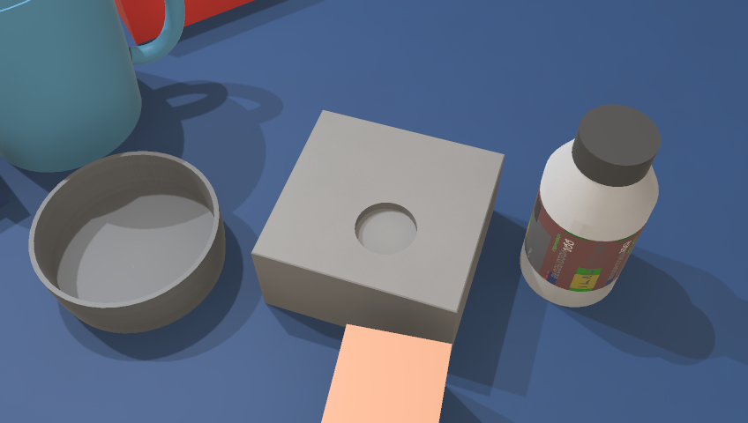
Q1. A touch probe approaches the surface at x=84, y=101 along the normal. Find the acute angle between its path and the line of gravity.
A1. 87 deg

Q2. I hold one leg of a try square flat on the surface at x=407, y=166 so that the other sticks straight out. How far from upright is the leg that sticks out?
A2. 0 deg

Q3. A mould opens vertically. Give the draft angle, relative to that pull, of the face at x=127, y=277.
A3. 90 deg

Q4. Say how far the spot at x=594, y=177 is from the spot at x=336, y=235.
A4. 107mm

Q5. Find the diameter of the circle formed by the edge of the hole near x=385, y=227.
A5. 26mm

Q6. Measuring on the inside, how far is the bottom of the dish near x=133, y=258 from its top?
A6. 24mm

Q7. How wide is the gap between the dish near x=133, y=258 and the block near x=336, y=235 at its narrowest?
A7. 24mm

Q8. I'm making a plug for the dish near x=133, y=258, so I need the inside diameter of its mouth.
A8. 80mm

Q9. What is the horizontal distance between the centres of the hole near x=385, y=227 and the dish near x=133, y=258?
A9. 119mm

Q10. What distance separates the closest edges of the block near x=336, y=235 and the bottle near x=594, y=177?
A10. 18mm

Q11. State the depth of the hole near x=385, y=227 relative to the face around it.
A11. 5mm

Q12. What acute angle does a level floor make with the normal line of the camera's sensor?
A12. 55 deg

